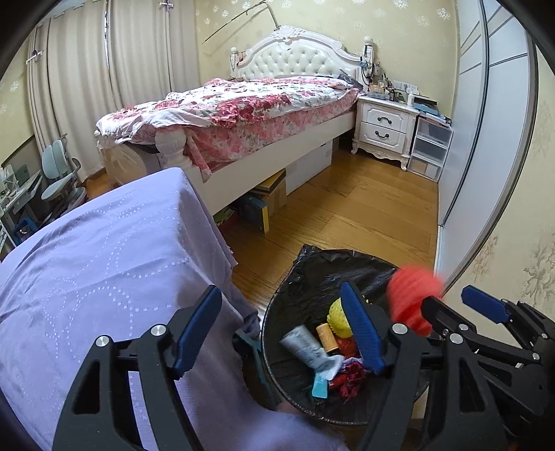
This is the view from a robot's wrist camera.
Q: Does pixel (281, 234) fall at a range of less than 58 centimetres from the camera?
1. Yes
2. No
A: 2. No
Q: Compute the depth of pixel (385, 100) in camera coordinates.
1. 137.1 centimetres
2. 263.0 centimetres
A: 1. 137.1 centimetres
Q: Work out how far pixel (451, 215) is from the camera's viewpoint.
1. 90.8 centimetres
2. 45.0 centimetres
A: 1. 90.8 centimetres
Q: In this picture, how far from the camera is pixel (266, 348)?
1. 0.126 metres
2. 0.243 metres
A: 2. 0.243 metres
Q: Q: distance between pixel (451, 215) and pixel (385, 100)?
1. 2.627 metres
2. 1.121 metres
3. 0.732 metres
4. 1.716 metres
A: 2. 1.121 metres
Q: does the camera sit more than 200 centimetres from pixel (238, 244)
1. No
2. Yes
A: 1. No
